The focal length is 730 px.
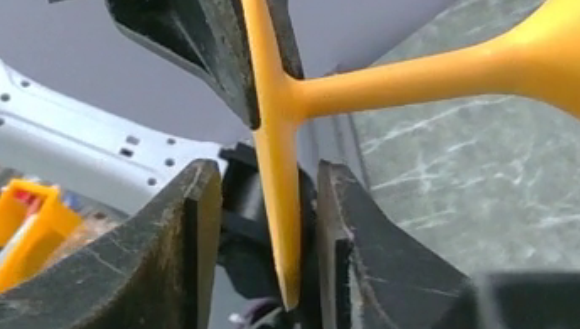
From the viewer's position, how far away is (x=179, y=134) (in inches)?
33.25

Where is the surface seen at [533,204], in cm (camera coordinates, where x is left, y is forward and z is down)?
(-17.2, 52.0, 2.8)

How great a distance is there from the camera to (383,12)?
2.485 feet

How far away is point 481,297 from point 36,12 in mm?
754

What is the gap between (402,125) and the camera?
67.5 cm

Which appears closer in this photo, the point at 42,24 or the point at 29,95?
the point at 29,95

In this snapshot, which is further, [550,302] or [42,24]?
[42,24]

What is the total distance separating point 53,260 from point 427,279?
89.3 centimetres

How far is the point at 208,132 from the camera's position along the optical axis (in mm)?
847

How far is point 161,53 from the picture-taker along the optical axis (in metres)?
0.20

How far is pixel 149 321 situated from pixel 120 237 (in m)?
0.02

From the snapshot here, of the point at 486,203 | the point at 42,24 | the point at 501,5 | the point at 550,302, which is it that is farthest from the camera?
the point at 42,24

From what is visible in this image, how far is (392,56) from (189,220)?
660 mm

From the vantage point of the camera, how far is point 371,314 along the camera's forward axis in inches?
2.91

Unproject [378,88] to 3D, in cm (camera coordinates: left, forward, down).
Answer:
(-1.8, 15.0, -1.6)

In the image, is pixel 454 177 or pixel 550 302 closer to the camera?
pixel 550 302

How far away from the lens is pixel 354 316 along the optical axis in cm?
7.9

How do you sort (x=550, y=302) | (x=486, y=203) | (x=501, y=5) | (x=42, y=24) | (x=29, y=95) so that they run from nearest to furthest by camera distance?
(x=550, y=302) < (x=29, y=95) < (x=486, y=203) < (x=501, y=5) < (x=42, y=24)

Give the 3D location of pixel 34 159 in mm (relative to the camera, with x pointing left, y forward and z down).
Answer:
(172, 497, -4)

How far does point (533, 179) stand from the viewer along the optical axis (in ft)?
1.75

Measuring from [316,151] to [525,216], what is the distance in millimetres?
263

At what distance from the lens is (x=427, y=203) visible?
0.59m

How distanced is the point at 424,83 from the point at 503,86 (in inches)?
0.70
